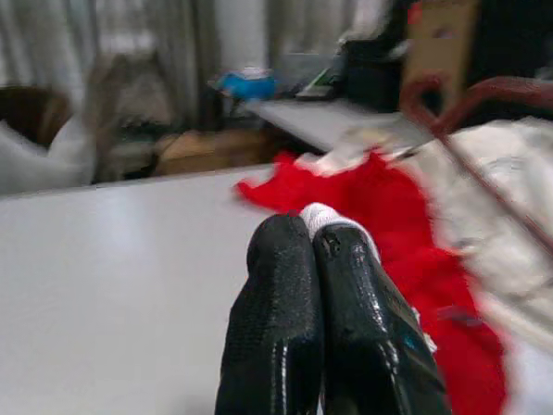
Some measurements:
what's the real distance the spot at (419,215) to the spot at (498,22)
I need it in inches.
approx 27.0 in
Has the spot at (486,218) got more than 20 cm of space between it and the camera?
yes
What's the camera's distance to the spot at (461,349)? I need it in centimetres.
27.3 cm or so.
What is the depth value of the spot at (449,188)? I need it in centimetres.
Maybe 47.2 cm.
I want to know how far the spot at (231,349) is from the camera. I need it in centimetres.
Looks like 6.1 cm.
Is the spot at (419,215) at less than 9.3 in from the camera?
no
